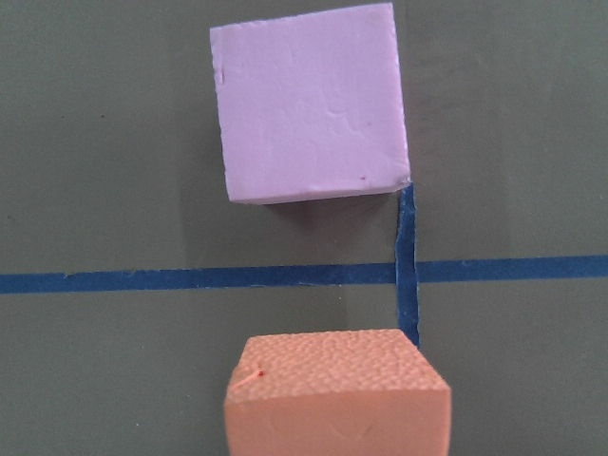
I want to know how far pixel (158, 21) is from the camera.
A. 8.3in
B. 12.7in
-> A. 8.3in
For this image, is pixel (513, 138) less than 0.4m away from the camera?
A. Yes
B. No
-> A. Yes
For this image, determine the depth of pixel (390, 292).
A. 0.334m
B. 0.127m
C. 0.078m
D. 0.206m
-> D. 0.206m
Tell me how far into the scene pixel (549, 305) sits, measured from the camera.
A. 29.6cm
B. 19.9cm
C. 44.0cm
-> B. 19.9cm
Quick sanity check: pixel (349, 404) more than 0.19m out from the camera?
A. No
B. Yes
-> A. No
